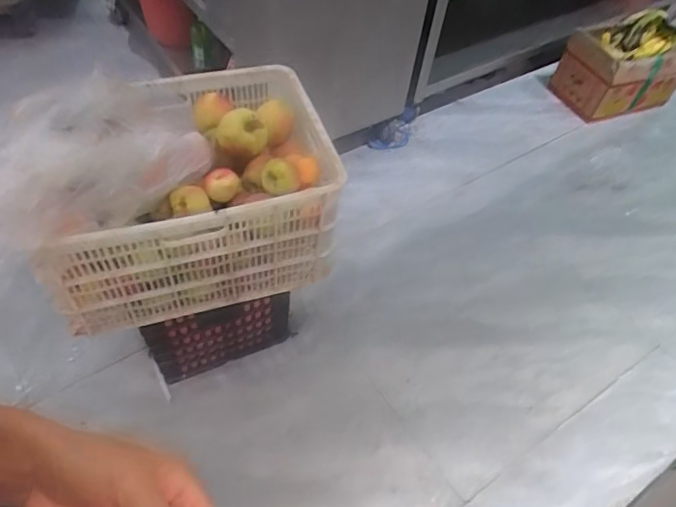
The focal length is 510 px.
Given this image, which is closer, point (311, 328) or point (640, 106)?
point (311, 328)

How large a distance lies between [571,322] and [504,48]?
3.025 ft

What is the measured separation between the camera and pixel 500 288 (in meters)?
1.591

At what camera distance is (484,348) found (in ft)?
4.814

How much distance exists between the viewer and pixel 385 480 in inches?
48.67

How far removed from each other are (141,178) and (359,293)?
74.4 cm

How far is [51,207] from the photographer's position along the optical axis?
0.924 metres

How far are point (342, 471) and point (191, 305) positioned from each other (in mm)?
555

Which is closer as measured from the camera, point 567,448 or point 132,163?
point 132,163

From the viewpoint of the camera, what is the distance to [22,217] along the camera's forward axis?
2.667 feet

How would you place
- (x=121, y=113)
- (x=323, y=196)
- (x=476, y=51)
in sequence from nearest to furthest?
(x=323, y=196) < (x=121, y=113) < (x=476, y=51)

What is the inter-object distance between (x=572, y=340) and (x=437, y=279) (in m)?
0.418

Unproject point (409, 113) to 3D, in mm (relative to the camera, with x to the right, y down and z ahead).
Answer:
(262, -513, 1894)

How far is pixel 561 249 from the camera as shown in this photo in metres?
1.665

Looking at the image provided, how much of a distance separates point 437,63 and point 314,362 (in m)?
1.155

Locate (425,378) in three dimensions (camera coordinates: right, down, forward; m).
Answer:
(0.236, 0.341, 1.402)

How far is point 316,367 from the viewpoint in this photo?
137.1 cm

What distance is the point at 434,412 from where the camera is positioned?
1.353 meters

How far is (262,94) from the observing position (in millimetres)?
1208

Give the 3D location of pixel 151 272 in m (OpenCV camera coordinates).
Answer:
(-0.353, 0.037, 0.946)

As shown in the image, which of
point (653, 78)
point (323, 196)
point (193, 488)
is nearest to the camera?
point (193, 488)

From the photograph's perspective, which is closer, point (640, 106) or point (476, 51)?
point (476, 51)

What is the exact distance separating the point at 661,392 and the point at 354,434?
0.846m
